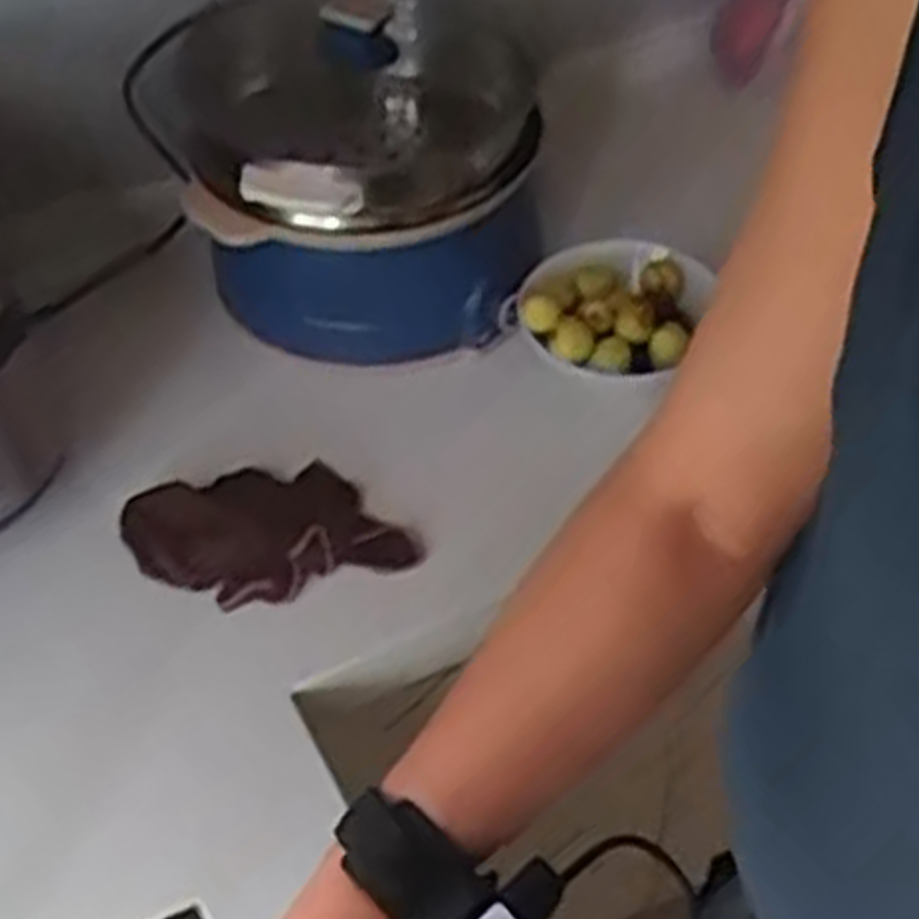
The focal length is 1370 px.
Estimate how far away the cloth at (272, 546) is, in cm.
93.0
